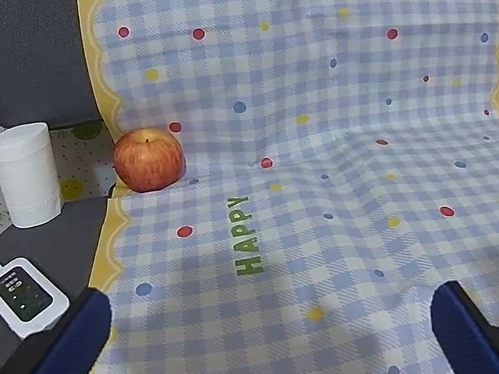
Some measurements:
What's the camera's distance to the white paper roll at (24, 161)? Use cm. 37.3 centimetres or so.
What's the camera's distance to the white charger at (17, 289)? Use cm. 30.4 centimetres or so.
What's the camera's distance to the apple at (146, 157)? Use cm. 42.6 centimetres or so.
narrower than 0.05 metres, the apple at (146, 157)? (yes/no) No
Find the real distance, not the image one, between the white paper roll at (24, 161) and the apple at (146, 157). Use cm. Around 14.0 centimetres, point to point.
